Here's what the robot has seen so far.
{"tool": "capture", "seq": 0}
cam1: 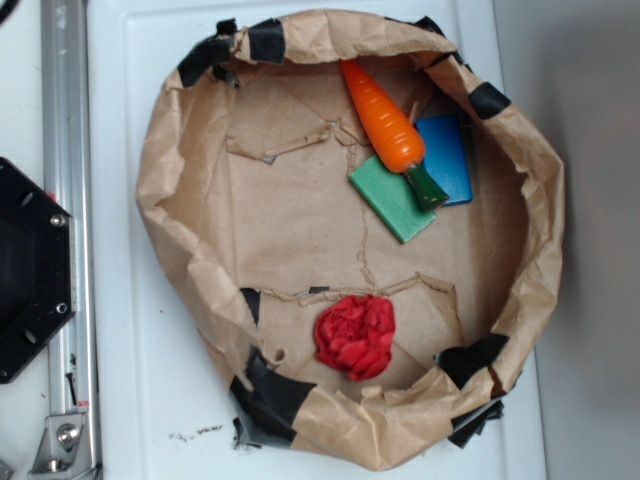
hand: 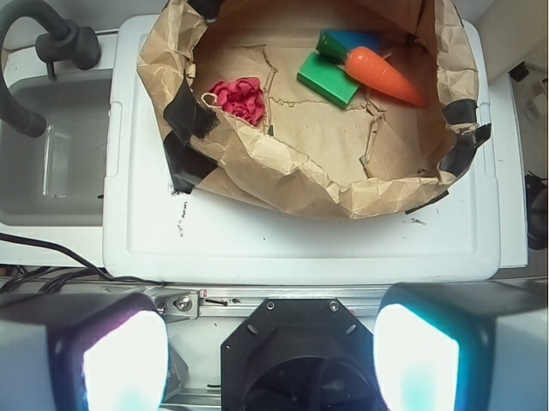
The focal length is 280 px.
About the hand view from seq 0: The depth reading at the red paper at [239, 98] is 11.4 inches.
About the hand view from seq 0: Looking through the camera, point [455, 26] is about 7.2 inches away.
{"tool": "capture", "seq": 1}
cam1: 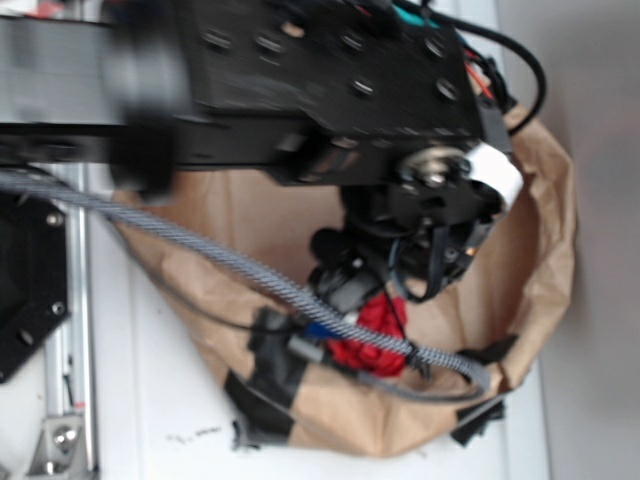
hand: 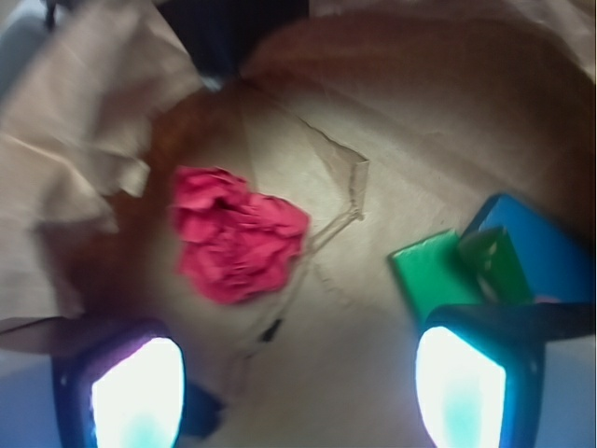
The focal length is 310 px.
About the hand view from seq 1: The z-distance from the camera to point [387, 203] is 5.8 inches.
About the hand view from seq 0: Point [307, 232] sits 11.1 inches from the camera.
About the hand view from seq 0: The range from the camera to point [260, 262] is 11.1 inches.
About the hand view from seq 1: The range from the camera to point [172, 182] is 6.2 inches.
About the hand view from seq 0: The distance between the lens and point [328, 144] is 11.6 inches.
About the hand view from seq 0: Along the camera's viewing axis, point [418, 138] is 11.2 inches out.
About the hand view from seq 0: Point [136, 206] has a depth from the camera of 11.5 inches.
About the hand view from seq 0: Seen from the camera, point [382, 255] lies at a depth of 11.0 inches.
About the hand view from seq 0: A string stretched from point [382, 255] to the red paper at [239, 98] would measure 8.5 inches.
